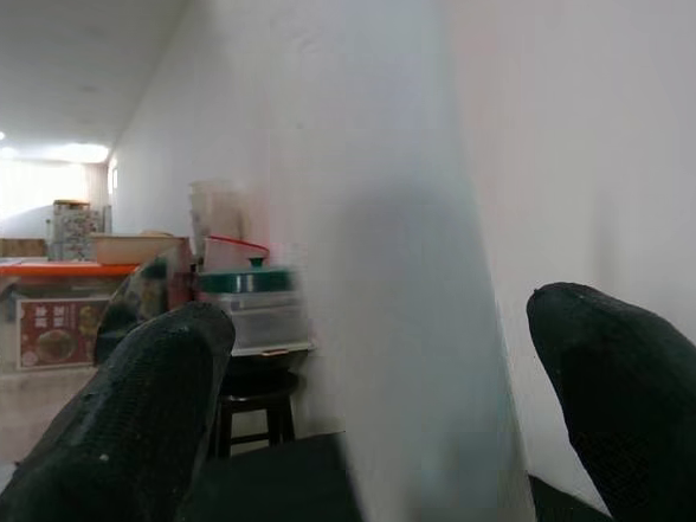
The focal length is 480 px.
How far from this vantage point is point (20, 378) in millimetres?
1076

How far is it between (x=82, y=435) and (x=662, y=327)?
0.276 ft

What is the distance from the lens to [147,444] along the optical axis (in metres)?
0.06

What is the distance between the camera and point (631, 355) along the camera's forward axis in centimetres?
7.1

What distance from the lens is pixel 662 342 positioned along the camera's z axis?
0.233ft

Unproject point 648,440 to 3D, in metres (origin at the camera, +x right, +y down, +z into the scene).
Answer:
(0.042, 0.025, 0.067)

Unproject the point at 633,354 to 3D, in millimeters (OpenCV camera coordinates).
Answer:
(43, 14, 71)

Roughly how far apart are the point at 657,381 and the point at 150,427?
7.1cm

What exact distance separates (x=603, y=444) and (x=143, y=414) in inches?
2.72

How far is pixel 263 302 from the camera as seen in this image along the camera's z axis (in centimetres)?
103.9

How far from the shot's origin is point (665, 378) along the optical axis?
6.7cm

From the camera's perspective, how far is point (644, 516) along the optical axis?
6.7cm

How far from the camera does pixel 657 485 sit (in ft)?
0.21

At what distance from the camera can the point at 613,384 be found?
2.88 inches

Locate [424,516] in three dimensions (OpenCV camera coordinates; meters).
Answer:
(0.015, 0.049, 0.091)

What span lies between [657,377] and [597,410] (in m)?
0.01

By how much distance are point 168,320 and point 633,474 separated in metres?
0.08
